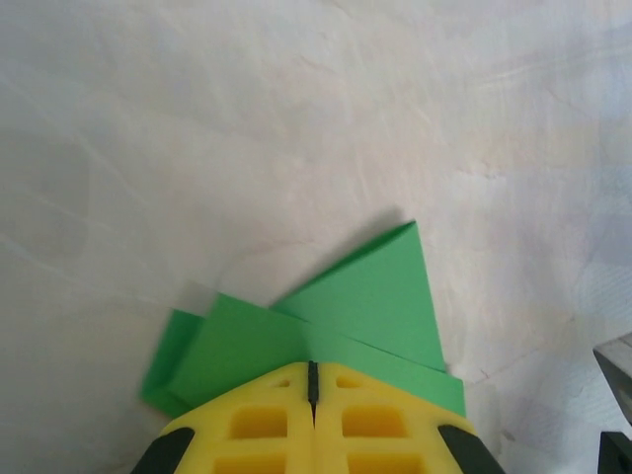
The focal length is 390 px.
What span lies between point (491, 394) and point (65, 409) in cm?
15.5

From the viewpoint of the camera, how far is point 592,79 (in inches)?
8.16

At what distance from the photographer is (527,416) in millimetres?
186

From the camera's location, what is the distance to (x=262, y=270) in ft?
0.28

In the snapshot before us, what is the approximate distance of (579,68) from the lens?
7.63 inches

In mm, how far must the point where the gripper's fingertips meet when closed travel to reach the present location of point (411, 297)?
40

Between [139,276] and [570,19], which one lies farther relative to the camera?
[570,19]

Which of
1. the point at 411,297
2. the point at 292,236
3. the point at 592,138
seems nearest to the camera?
the point at 292,236

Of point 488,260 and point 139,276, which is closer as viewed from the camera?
point 139,276

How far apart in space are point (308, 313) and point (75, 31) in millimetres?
70

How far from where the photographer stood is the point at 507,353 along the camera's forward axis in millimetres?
166

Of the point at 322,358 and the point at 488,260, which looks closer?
the point at 322,358

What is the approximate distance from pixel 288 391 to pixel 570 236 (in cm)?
19.3

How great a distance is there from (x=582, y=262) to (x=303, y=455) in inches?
8.80

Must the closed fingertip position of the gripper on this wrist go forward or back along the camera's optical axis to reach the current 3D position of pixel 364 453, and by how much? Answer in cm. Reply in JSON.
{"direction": "back", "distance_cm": 3.5}

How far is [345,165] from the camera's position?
99mm

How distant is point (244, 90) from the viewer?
3.16 inches

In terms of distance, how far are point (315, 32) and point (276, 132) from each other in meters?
0.03

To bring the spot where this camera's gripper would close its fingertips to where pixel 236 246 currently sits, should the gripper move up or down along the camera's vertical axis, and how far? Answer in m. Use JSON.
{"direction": "up", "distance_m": 0.033}

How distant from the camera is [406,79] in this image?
112 millimetres

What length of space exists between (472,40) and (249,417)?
0.444ft

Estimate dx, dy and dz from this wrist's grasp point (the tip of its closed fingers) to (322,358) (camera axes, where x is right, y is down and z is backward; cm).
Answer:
(0.2, -0.6, -0.2)

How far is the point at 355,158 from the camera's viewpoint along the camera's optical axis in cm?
10.2

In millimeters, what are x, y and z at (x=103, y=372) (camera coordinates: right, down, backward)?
(-36, 24, -67)

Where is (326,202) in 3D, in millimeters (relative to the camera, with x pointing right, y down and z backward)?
(4, -9, -96)

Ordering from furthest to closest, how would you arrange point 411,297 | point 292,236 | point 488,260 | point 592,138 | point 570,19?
point 592,138
point 570,19
point 488,260
point 411,297
point 292,236

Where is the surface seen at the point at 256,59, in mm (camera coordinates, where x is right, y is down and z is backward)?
(-11, -38, -81)
